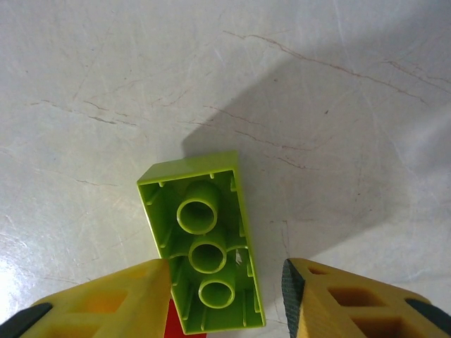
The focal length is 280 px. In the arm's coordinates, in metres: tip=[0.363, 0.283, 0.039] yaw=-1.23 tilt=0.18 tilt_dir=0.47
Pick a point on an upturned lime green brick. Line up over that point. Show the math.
Upturned lime green brick: pixel (201, 243)
Where the gripper would land: (226, 267)
Error right in the image ≈ -0.009 m
Error up in the image ≈ 0.011 m
Image right, in the arm's axes = (cos(yaw), sin(yaw)) = (cos(-1.23), sin(-1.23)) = (0.334, -0.942)
Image up, in the arm's axes = (-sin(yaw), cos(yaw)) = (0.942, 0.334)
Move = error right · image right + error up · image up = -0.009 · (0.334, -0.942) + 0.011 · (0.942, 0.334) = (0.007, 0.012) m
New position = tip + move = (0.363, 0.283) + (0.007, 0.012) = (0.370, 0.295) m
Distance to move = √(0.007² + 0.012²) = 0.014 m
Lined up before moving (within 0.02 m)? 0.014 < 0.02, so yes
